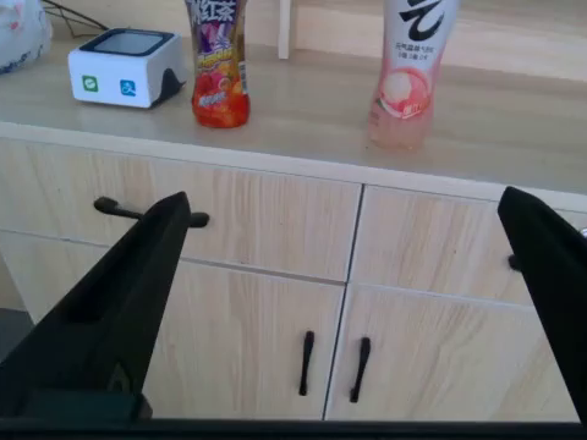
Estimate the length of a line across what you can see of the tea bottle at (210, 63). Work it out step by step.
Actual size: about 5.0 cm
Endpoints: (193, 64), (243, 62)
Size in pixels = sqrt((243 - 193)^2 + (64 - 62)^2) = 50 px
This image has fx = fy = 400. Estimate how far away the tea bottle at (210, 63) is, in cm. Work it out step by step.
Distance = focal length * actual size / size in pixels = 400 * 5.0 / 50 = 40.0 cm
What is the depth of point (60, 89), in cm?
49.9
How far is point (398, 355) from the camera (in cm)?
51.4
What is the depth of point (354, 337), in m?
0.500
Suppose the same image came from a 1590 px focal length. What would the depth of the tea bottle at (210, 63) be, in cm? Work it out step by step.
Distance = focal length * actual size / size in pixels = 1590 * 5.0 / 50 = 159.0 cm
